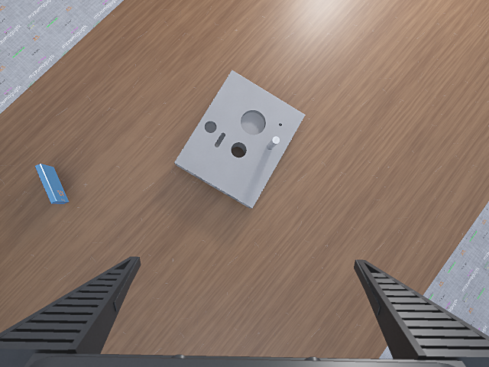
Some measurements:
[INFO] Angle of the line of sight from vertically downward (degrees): 8 degrees
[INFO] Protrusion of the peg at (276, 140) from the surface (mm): 37 millimetres
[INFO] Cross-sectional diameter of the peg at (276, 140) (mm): 9 millimetres
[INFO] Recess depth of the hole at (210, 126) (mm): 10 millimetres
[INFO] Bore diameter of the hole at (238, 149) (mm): 21 millimetres
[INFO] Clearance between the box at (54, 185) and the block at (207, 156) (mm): 146 millimetres
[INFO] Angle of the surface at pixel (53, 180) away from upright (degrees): 0 degrees
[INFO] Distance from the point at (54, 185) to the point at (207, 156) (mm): 193 millimetres
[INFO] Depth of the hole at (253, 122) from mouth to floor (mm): 9 millimetres
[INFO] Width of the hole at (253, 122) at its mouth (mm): 34 millimetres
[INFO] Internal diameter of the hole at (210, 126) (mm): 16 millimetres
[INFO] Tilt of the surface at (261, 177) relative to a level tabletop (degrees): 0 degrees
